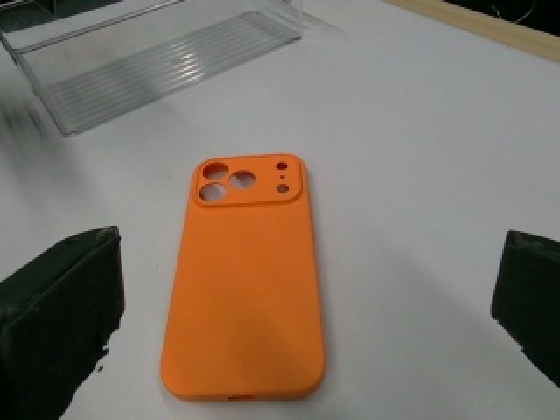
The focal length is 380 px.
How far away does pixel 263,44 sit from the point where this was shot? 15.3 inches from the camera.
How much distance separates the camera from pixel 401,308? The depth is 7.7 inches.
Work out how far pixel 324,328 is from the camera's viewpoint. It's 7.5 inches away.
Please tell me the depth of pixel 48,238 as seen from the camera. I'd estimate 9.5 inches.
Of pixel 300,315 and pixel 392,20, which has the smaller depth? Pixel 300,315, by the look of it.
